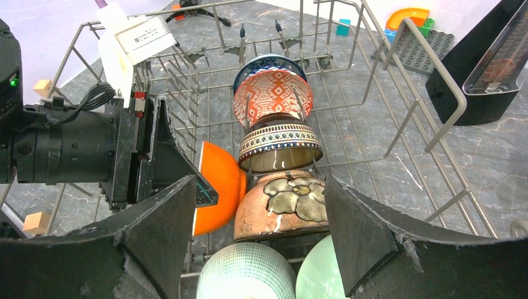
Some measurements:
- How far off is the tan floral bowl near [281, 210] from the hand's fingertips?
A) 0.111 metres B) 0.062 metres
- A) 0.111 metres
